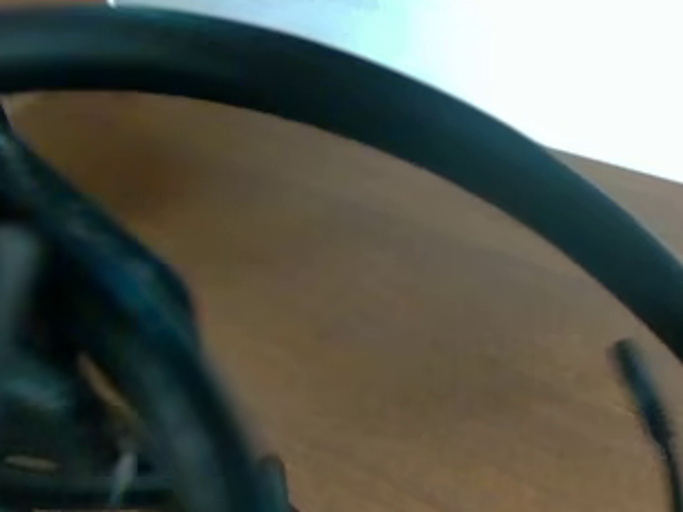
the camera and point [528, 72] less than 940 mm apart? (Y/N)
Y
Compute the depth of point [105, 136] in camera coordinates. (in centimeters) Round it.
~91 cm
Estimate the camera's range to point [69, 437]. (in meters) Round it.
~0.08 m
